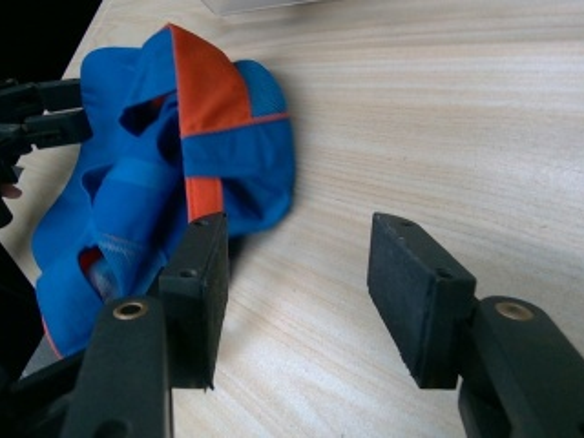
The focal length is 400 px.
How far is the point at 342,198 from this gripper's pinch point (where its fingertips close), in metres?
0.066

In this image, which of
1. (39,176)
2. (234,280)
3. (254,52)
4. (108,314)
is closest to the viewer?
(108,314)

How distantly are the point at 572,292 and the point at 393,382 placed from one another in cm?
6.0

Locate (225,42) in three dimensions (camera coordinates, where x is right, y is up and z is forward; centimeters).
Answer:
(-4.6, 12.2, 27.2)

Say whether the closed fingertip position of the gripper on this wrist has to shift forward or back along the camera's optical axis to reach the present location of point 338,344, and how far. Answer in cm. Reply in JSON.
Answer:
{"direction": "forward", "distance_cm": 3.9}

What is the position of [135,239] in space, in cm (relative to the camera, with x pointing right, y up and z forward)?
(-7.8, -1.1, 19.4)

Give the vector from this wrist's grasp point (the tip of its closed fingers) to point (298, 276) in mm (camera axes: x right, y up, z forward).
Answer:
(1, -18, 59)

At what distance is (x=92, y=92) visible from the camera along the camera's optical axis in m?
0.300

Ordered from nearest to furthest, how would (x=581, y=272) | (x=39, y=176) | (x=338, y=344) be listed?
(x=581, y=272)
(x=338, y=344)
(x=39, y=176)

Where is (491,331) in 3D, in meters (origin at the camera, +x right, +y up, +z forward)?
(0.032, -0.018, 0.065)

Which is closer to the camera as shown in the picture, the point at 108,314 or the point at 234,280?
the point at 108,314

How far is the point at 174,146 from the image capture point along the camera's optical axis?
202mm

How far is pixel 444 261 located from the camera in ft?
0.250

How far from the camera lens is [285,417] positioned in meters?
0.153

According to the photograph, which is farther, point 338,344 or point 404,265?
point 338,344

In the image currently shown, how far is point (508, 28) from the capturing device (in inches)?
6.20

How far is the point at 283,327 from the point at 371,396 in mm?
45

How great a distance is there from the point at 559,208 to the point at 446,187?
0.035 metres

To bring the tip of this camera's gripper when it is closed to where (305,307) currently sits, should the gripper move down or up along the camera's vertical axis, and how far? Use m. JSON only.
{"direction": "down", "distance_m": 0.030}

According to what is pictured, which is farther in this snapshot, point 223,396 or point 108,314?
point 223,396

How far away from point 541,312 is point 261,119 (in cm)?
14.6

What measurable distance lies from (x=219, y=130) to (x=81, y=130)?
154mm

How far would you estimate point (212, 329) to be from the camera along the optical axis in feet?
0.254

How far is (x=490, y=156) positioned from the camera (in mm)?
145

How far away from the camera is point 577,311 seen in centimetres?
11.6

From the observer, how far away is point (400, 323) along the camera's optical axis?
85 mm

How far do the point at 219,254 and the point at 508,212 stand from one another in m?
0.099
